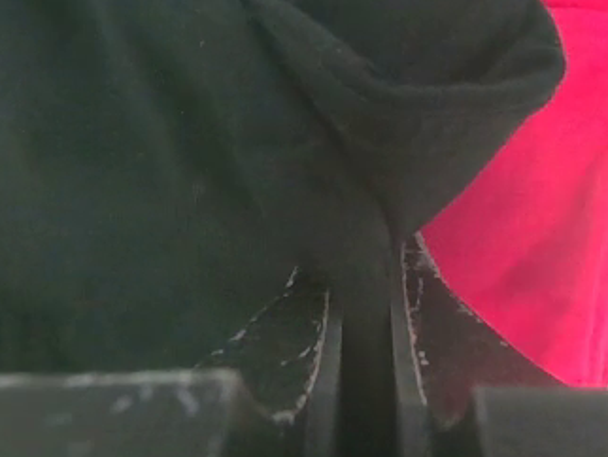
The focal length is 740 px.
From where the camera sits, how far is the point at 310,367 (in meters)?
0.081

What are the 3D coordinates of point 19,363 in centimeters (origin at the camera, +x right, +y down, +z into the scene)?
(-7.0, 3.3, 19.4)

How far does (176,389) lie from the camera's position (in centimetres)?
3.6

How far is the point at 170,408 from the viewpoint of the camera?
35 millimetres

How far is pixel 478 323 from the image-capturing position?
0.307 feet

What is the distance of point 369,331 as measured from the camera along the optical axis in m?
0.115

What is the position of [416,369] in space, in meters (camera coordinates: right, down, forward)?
(0.012, 0.015, 0.079)

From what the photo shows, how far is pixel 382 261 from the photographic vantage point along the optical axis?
11.8 centimetres

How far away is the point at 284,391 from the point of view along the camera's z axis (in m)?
0.073

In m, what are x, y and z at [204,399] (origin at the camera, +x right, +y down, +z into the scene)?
(-0.005, 0.008, 0.038)

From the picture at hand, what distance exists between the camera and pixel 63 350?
18.5 cm

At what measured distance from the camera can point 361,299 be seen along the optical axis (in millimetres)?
115
